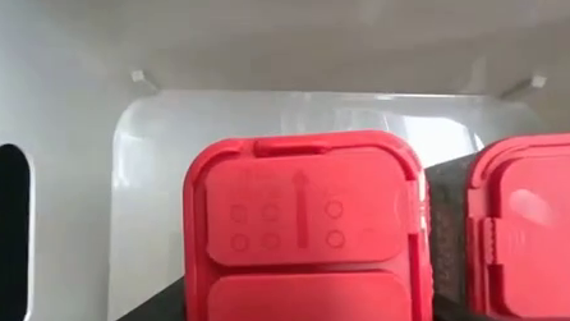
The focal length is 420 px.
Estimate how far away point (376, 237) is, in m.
0.076
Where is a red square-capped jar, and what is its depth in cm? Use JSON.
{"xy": [308, 294], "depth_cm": 7.7}
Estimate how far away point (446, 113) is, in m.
0.167
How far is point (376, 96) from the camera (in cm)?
17.0
